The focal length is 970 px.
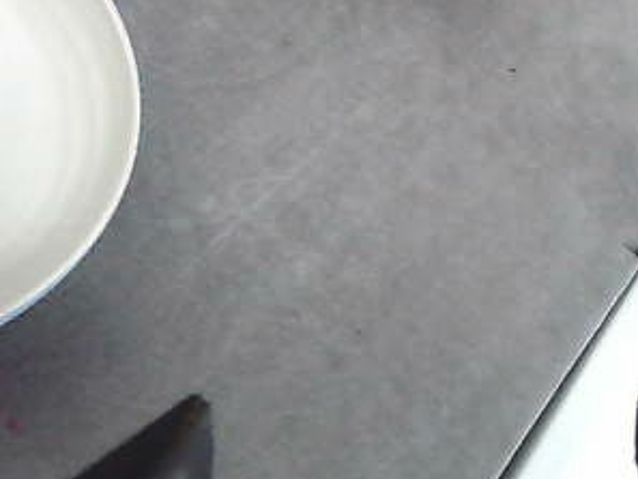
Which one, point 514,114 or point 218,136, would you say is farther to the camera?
point 514,114

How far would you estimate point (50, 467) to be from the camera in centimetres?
33.6

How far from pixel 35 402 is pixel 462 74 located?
0.779ft

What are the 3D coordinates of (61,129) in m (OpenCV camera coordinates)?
(-0.092, -0.040, 0.361)

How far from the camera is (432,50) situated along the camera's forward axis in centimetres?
45.3

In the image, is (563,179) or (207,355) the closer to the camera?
(207,355)

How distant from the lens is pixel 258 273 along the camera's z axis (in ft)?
1.263

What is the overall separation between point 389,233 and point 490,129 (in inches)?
3.16

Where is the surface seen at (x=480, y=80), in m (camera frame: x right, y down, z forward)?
(0.077, -0.076, 0.458)

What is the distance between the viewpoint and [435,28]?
18.06 inches

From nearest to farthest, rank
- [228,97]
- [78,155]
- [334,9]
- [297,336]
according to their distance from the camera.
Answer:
[78,155], [297,336], [228,97], [334,9]

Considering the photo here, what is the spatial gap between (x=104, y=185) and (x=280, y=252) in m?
0.081

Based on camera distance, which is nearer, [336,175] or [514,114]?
[336,175]

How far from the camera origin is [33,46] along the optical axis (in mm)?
370

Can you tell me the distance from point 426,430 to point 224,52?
176mm

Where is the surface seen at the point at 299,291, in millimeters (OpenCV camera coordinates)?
(-7, 20, 388)

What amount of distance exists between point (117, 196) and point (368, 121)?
140mm

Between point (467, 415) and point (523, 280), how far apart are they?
6.9cm

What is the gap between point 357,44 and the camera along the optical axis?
0.439 meters

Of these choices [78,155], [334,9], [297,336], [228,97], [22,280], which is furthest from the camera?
[334,9]

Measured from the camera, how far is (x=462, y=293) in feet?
1.359

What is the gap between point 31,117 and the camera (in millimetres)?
363

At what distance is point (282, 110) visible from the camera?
413 millimetres
